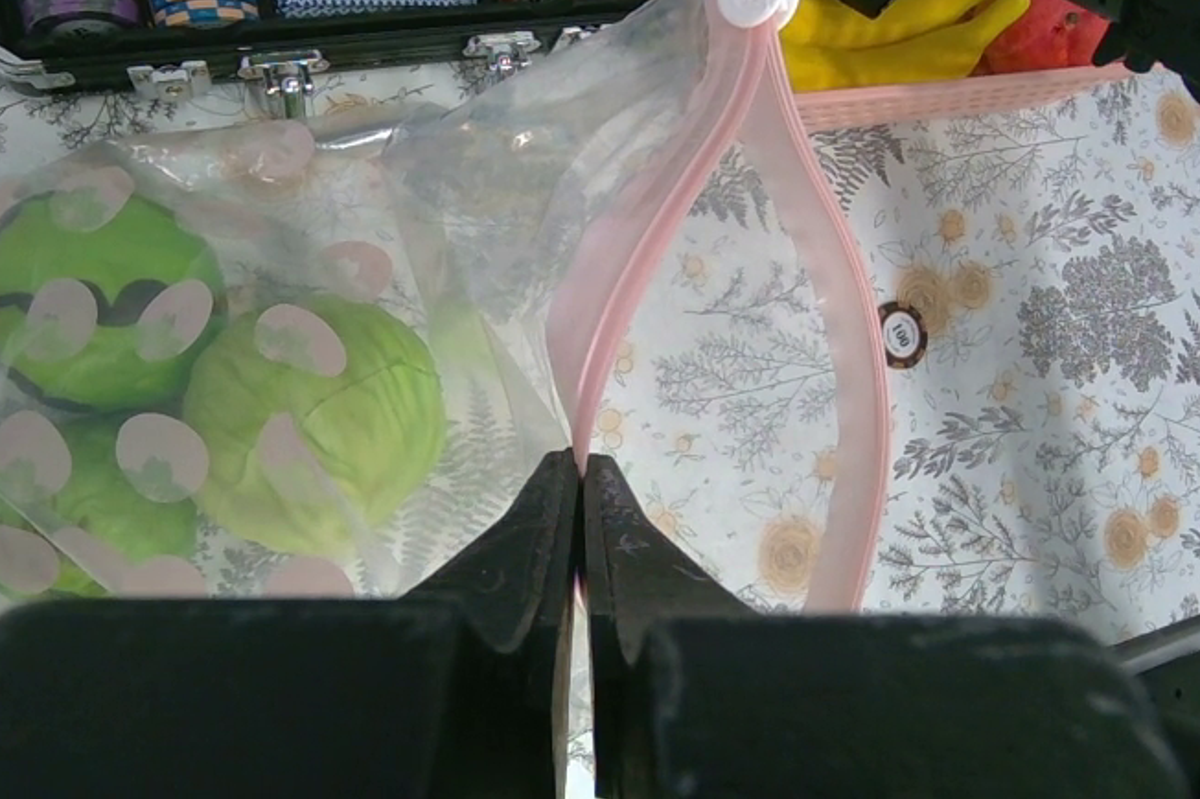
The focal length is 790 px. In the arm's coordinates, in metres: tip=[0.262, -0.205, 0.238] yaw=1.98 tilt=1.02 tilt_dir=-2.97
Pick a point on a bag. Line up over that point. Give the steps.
Bag: at (291, 321)
Going straight down, the gripper lands at: (431, 463)
Error right in the picture ≈ -0.051 m
Error up in the picture ≈ 0.048 m
Picture right, in the arm's axes = (cos(yaw), sin(yaw)) = (cos(1.98), sin(1.98)) = (-0.398, 0.917)
Picture up, in the arm's axes = (-sin(yaw), cos(yaw)) = (-0.917, -0.398)
Move = error right × picture right + error up × picture up = -0.051 × (-0.398, 0.917) + 0.048 × (-0.917, -0.398) = (-0.024, -0.066) m
New position = tip + move = (0.262, -0.205) + (-0.024, -0.066) = (0.238, -0.271) m
Length of the move = √((-0.024)² + (-0.066)²) = 0.070 m
Lined up already (within 0.02 m)? 0.070 ≥ 0.02, so no
